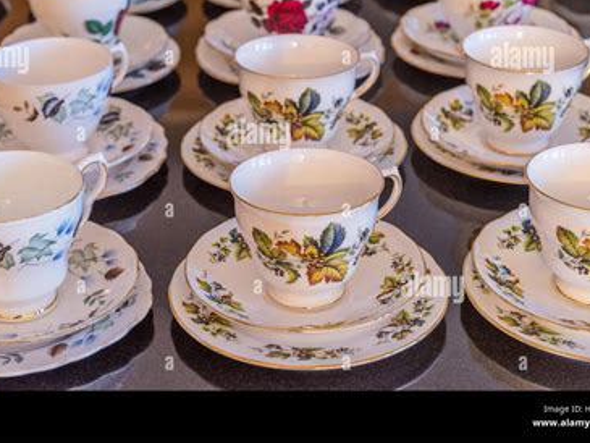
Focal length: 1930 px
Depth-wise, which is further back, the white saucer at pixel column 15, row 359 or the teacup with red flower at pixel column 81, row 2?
teacup with red flower
